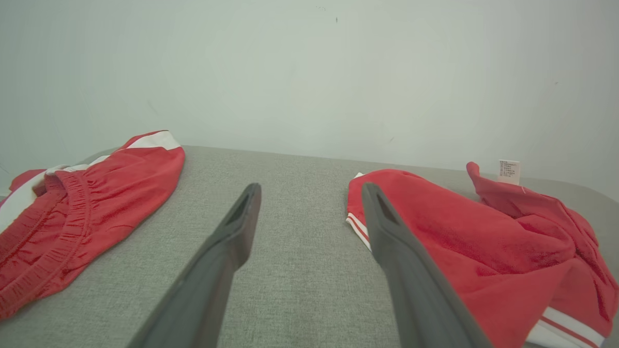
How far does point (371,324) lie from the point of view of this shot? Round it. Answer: approximately 20 centimeters
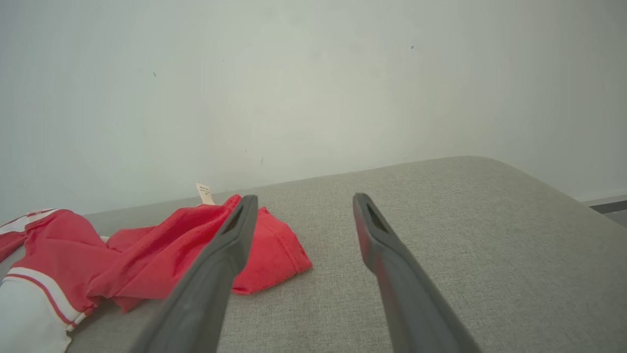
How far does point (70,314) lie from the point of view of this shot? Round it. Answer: approximately 22 centimeters
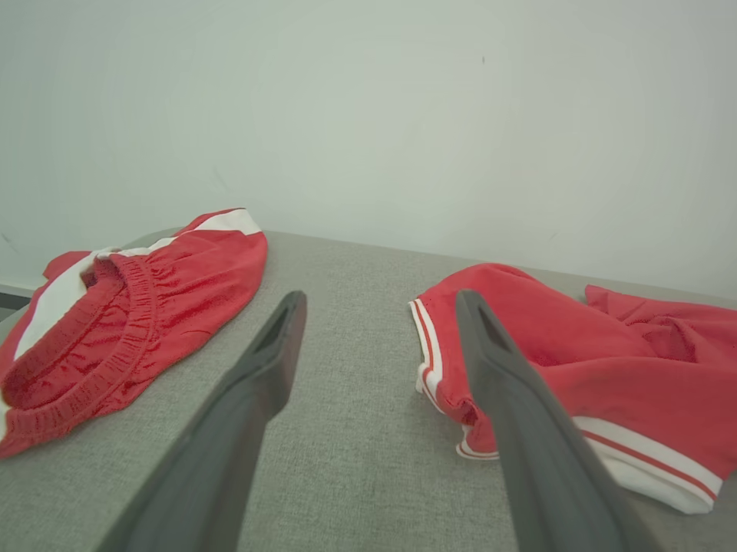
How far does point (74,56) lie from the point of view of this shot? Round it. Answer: approximately 61 centimeters
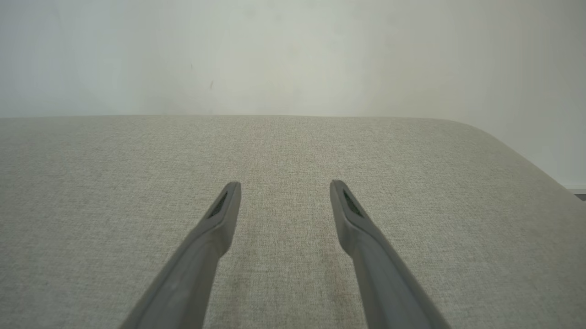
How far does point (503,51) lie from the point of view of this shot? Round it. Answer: approximately 42 centimeters
